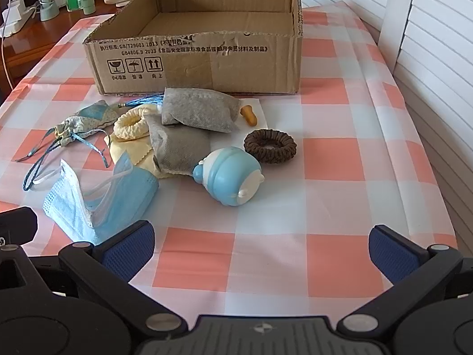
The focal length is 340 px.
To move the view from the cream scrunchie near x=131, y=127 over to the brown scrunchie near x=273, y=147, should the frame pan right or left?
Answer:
right
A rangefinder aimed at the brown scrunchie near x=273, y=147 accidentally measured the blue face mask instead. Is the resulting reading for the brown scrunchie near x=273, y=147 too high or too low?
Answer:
too low
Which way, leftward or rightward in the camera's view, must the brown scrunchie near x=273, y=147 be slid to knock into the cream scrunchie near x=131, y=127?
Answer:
leftward
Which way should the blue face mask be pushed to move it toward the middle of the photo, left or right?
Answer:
right
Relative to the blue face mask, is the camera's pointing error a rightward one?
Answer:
yes
